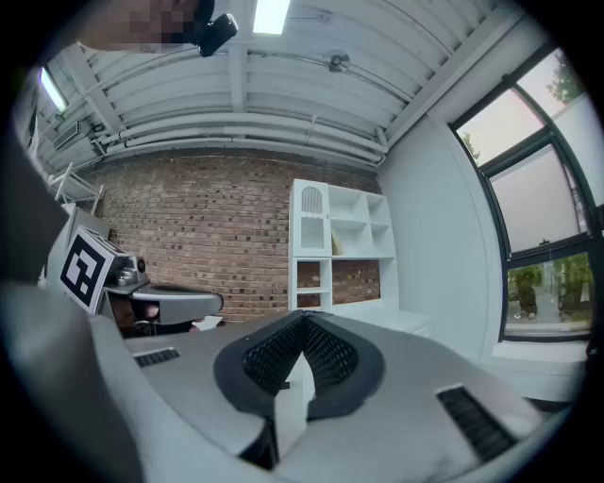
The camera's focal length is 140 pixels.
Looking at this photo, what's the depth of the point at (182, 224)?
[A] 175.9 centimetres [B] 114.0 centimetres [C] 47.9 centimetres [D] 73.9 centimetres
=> B
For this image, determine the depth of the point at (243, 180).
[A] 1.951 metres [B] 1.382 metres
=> B
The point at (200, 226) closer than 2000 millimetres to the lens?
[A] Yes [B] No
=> A
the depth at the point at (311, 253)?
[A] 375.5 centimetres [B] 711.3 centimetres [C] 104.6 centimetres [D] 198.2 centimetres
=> C
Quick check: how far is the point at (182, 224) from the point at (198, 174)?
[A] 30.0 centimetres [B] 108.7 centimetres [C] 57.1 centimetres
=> C
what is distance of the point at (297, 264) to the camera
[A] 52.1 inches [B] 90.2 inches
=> A
